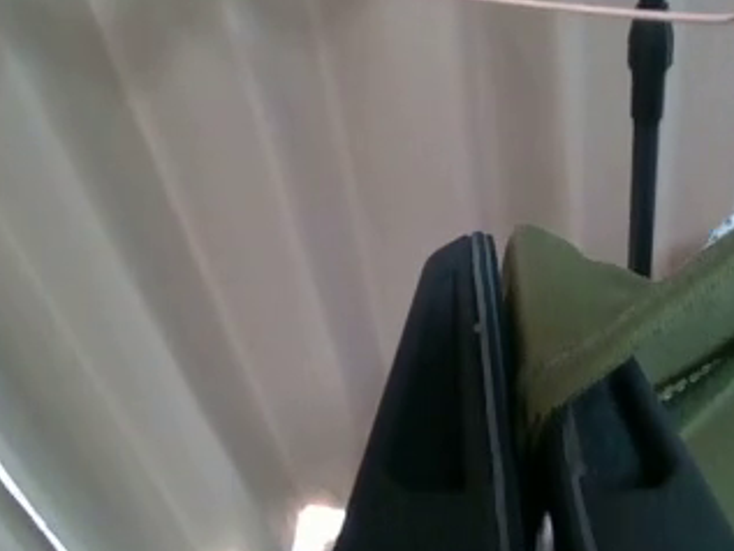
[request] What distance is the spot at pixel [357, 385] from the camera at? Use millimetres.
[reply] 1040
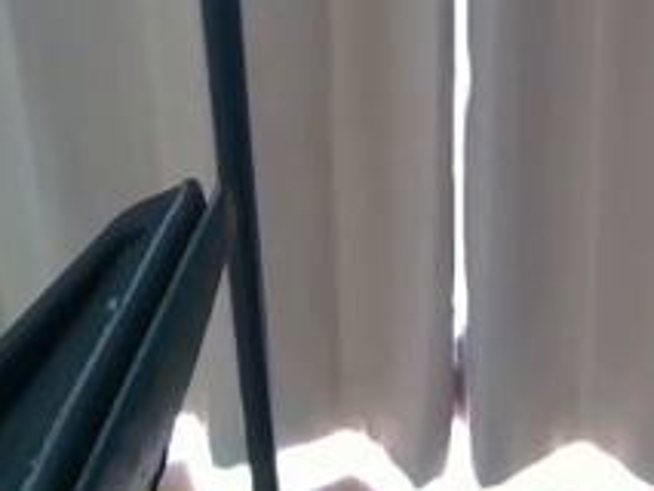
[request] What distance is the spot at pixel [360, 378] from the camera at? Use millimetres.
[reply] 1091
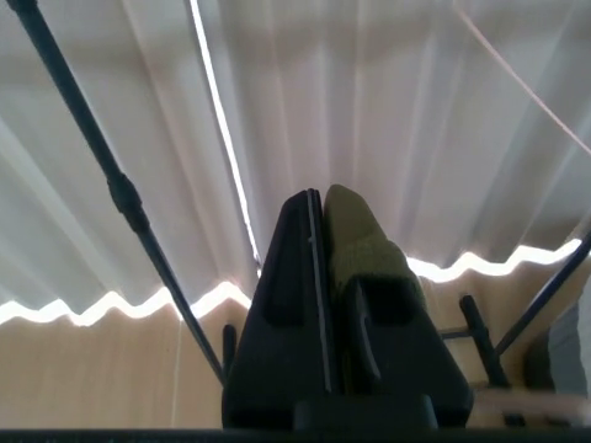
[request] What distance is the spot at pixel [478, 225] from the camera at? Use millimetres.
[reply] 1151
